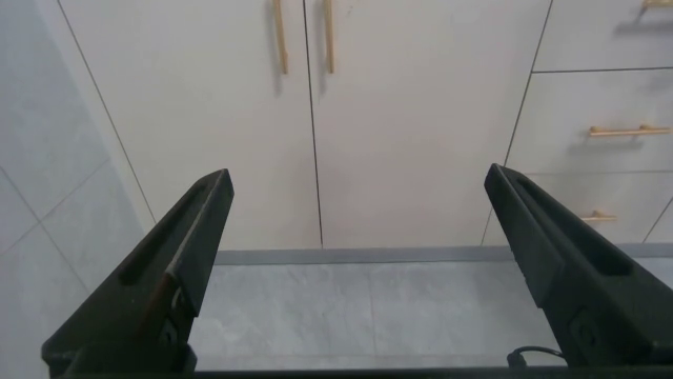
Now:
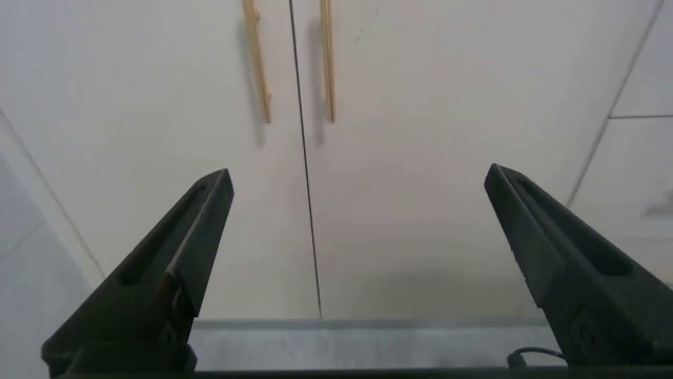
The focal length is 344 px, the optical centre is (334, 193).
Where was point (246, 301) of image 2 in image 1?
[262, 231]
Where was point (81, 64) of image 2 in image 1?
[156, 30]
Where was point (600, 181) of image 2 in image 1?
[533, 124]
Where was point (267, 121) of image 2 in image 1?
[284, 73]
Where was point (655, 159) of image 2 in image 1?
[571, 106]
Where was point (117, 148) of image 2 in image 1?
[174, 95]
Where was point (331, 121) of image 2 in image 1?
[331, 72]
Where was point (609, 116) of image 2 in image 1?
[531, 71]
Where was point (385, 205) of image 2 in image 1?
[371, 143]
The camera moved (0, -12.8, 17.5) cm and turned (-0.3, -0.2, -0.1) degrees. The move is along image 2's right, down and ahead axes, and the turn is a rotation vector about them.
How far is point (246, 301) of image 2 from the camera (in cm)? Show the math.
Match in image 1: (262, 231)
Lens distortion: small
Corrected for the turn = (262, 231) rotated by (0.3, 0.2, 0.1) degrees = (263, 229)
Parallax in y = 229 - 301 = -72 px
Pixels from centre = 229 - 193 = 36 px
Depth = (focal length · move down - pixels from centre · move ahead) / parallax = (344 · (-12.8) - 36 · 17.5) / (-72) = (-4403.2 - 630) / (-72) = -5033.2 / (-72) = 69.9 cm
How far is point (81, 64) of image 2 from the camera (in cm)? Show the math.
Match in image 1: (156, 30)
Lens distortion: small
Corrected for the turn = (156, 30) rotated by (0.3, 0.2, 0.1) degrees = (157, 28)
Parallax in x = 157 - 81 = 76 px
Pixels from centre = 157 - 334 = -177 px
Depth = (focal length · move right - pixels from centre · move ahead) / parallax = (344 · 0 - (-177) · 17.5) / 76 = (0 - (-3097.5)) / 76 = 3097.5 / 76 = 40.8 cm
